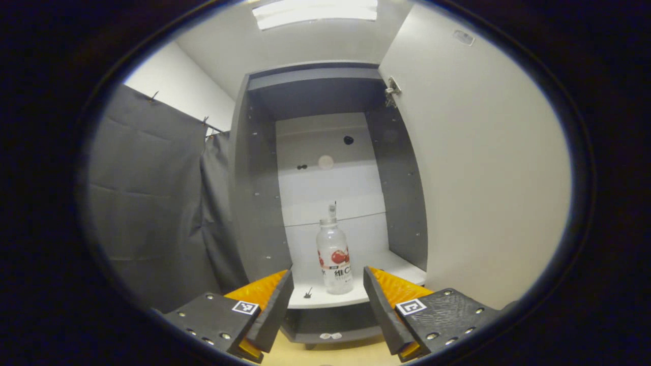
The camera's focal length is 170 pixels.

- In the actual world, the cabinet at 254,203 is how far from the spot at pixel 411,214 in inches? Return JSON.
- {"answer_in": 6.7}
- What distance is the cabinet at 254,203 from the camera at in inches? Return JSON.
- {"answer_in": 5.7}
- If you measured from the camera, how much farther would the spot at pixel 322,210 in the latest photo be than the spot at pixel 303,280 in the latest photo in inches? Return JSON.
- {"answer_in": 3.1}
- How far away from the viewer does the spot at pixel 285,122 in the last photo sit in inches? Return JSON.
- {"answer_in": 10.6}
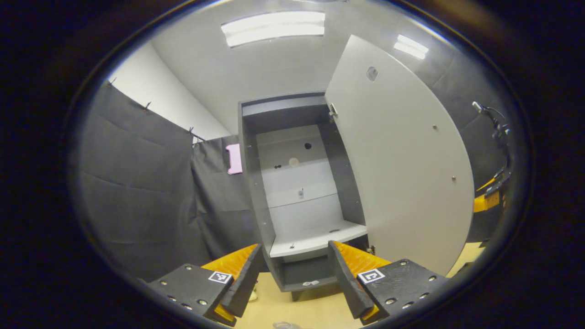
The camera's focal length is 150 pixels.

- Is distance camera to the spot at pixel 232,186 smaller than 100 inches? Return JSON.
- {"answer": true}
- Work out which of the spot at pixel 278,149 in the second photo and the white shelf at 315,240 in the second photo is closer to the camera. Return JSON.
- {"answer": "white shelf at 315,240 in the second photo"}
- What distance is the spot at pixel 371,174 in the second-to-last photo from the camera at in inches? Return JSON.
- {"answer_in": 10.3}
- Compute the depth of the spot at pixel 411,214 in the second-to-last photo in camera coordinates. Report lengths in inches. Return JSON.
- {"answer_in": 6.6}
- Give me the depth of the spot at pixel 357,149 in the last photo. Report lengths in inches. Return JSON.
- {"answer_in": 16.4}
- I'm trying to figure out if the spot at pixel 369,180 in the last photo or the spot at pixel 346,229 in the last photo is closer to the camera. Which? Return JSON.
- {"answer": "spot at pixel 369,180 in the last photo"}
